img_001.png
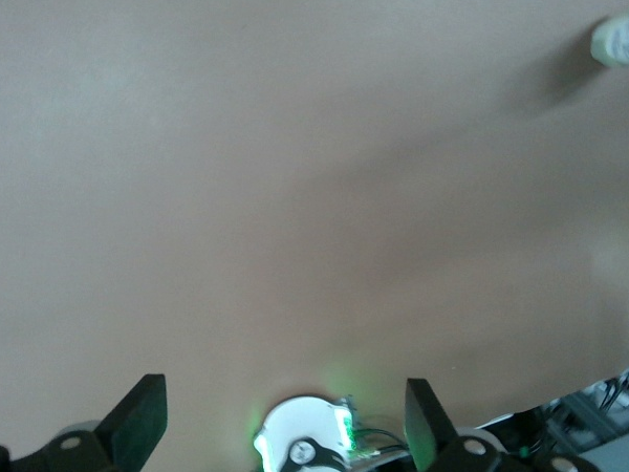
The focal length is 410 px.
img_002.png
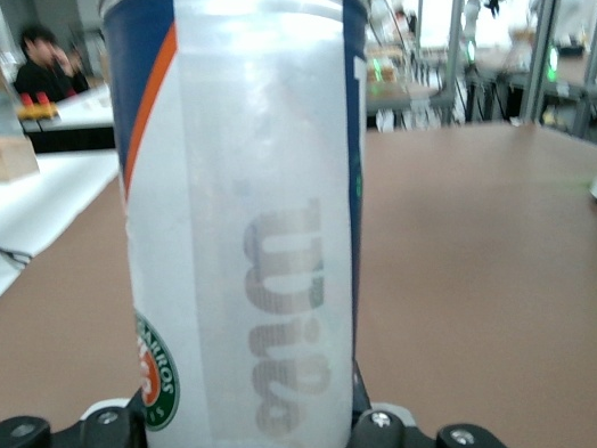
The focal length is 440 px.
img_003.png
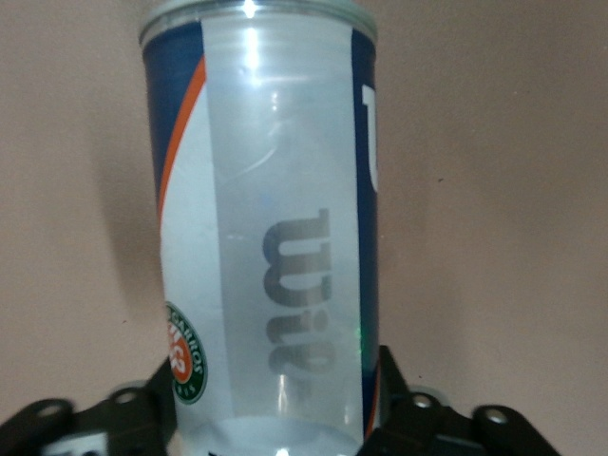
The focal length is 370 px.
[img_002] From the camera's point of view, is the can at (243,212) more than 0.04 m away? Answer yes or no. Yes
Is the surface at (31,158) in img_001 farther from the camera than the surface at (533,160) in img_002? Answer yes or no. No
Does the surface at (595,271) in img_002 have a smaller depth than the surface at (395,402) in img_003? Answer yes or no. No
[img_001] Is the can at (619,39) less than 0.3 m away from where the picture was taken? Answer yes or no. No
